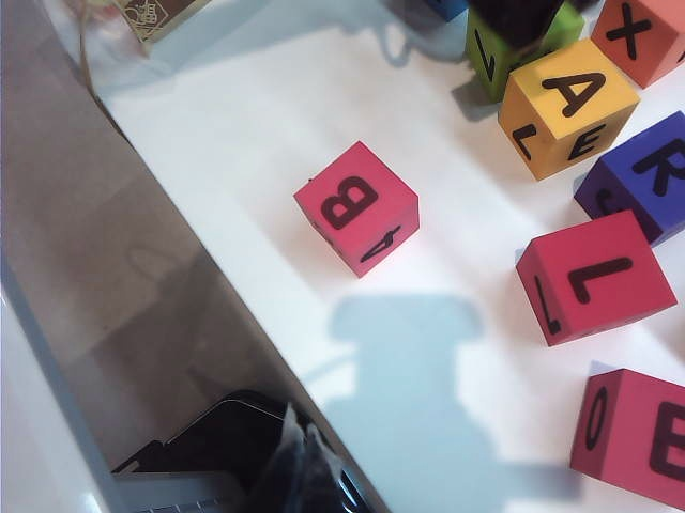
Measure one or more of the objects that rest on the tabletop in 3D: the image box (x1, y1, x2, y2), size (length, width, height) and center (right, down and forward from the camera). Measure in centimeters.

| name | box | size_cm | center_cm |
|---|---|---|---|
| red letter block | [517, 211, 676, 346] | [5.3, 5.1, 5.0] | [12.9, 1.6, 25.9] |
| red letter block | [294, 142, 418, 277] | [5.2, 5.2, 5.0] | [1.1, -2.4, 29.3] |

